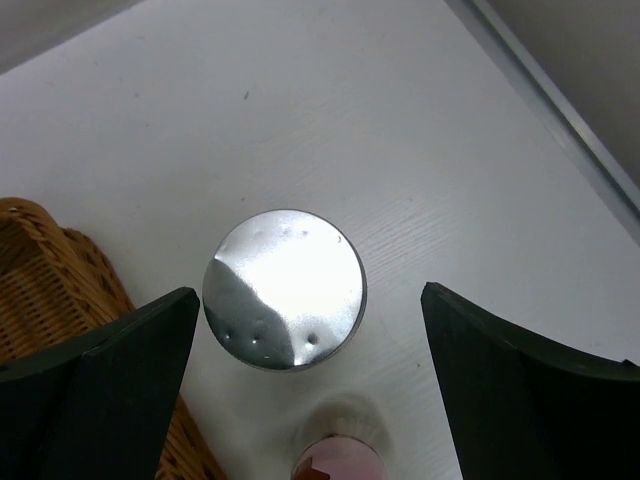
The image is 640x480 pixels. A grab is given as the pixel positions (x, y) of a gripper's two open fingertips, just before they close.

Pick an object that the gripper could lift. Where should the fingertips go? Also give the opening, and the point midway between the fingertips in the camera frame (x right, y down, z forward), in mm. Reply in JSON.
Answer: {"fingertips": [[238, 377], [346, 219]], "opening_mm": 79, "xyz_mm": [-12, 22, 164]}

